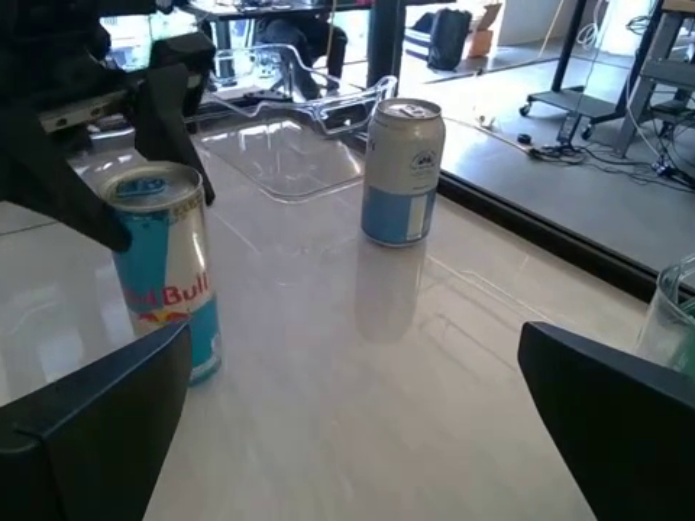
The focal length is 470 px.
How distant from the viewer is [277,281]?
1.336 feet

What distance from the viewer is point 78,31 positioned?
8.94 inches

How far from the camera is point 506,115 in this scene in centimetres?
384.7

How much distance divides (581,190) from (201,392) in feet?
9.426

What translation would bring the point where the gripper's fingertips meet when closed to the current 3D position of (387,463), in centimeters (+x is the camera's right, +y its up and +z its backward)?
(2.0, -10.0, -16.6)

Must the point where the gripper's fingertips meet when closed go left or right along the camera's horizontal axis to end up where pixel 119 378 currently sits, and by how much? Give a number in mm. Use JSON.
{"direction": "left", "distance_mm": 40}

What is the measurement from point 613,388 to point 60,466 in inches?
3.34

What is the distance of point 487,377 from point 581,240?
201mm

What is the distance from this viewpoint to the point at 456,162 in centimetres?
301.9

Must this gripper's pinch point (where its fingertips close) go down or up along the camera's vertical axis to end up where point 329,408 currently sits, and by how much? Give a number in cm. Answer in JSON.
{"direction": "down", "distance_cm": 7.7}

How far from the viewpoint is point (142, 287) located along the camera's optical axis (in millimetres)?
241

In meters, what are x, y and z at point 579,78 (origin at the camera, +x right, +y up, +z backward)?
(1.979, 1.558, -4.160)

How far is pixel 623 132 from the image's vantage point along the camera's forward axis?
338.7cm

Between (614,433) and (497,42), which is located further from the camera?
(497,42)

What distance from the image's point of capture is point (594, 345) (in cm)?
9.4

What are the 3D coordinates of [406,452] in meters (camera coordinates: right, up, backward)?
(0.034, -0.114, -0.283)

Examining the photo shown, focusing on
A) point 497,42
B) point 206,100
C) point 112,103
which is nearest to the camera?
point 112,103

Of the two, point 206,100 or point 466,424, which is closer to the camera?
point 466,424

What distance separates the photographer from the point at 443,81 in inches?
181.25

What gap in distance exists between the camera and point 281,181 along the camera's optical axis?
565mm

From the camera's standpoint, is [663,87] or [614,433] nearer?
[614,433]

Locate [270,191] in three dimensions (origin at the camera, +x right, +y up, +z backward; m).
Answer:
(-0.091, 0.080, -0.542)

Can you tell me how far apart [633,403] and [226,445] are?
247 mm

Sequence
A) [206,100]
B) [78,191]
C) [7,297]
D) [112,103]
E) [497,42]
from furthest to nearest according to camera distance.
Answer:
[497,42], [206,100], [7,297], [112,103], [78,191]

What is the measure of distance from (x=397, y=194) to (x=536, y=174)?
9.123ft

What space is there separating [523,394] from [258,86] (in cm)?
67.3

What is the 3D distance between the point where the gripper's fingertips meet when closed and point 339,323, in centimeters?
26.2
